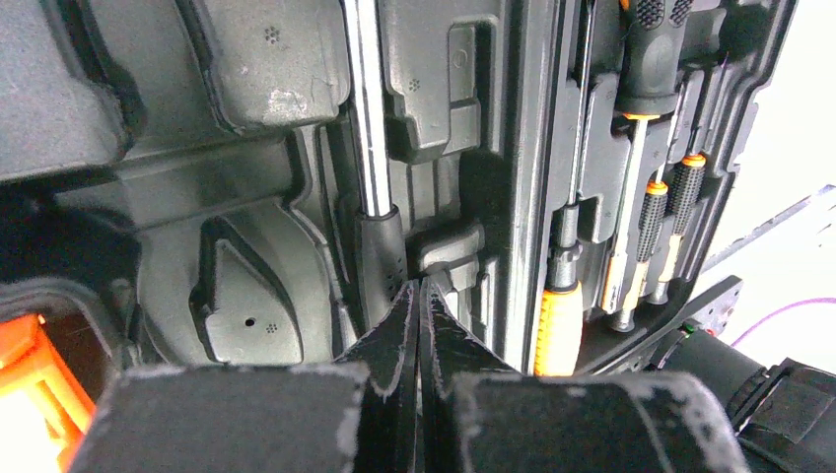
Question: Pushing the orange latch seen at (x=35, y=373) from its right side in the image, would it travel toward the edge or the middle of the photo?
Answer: The edge

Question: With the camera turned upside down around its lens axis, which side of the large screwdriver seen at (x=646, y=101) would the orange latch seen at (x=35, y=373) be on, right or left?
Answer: Right

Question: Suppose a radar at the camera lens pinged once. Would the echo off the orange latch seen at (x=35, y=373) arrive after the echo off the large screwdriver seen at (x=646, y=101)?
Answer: No

